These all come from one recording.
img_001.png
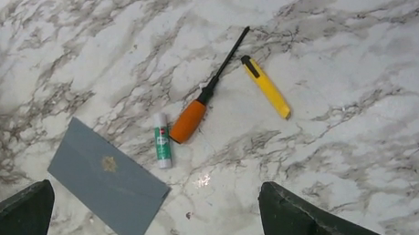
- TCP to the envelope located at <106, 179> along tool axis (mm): 248
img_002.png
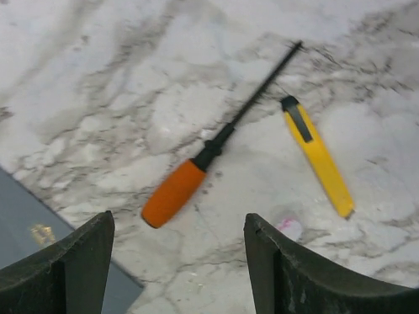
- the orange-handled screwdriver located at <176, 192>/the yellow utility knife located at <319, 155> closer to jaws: orange-handled screwdriver
